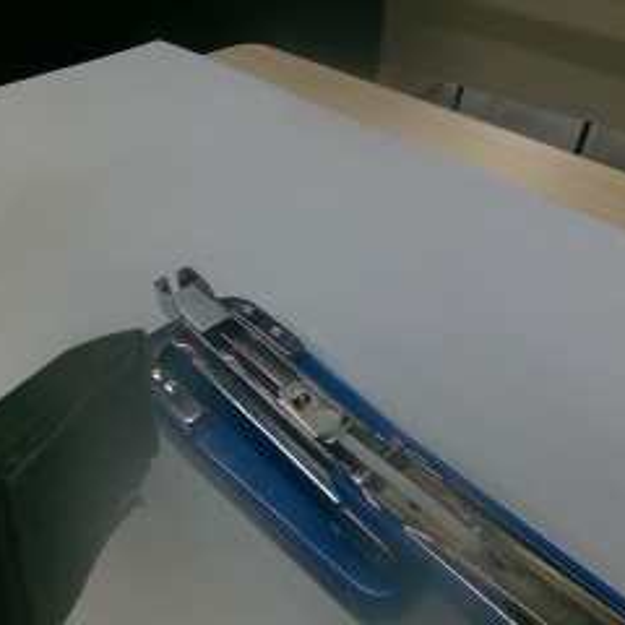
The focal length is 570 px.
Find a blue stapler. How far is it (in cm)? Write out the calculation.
Location: (384, 522)
Opposite edges: (309, 570), (413, 440)
Apparent size = sqrt((413 - 309)**2 + (570 - 440)**2) = 166 px
Real size ~ 4.7 cm
Depth = focal length * real size / apparent size = 570 * 4.7 / 166 = 16.1 cm
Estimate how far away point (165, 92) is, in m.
0.426
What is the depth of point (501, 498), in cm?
18.4
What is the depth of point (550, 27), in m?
1.277
